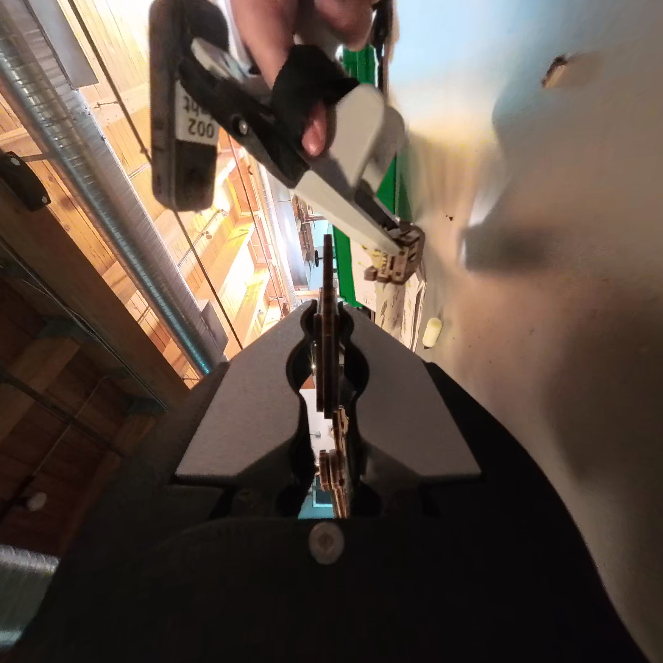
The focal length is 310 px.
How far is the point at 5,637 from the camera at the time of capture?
1717 mm

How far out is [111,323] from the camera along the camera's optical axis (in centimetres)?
263.8

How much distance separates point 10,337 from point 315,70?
10.839 ft

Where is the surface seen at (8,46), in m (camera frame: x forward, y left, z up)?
(1.688, 1.782, 1.564)

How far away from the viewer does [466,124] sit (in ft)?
0.486

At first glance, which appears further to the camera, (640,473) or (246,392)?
(246,392)

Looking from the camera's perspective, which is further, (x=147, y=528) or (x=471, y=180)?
(x=471, y=180)

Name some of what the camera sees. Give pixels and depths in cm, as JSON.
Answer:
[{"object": "wooden bicycle model", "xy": [326, 349], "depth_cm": 11.7}]

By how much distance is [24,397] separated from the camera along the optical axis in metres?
2.159

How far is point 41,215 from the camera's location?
2046mm

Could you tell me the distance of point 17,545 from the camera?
2308 mm

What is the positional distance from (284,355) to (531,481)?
0.071 m

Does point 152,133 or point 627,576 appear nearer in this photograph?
point 627,576

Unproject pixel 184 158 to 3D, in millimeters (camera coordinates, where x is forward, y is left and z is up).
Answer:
(206, 99, 116)

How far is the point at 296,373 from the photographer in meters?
0.096

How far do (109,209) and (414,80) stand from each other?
2775 millimetres

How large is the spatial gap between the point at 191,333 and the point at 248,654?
3.602 meters

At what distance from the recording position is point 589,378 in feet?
0.230
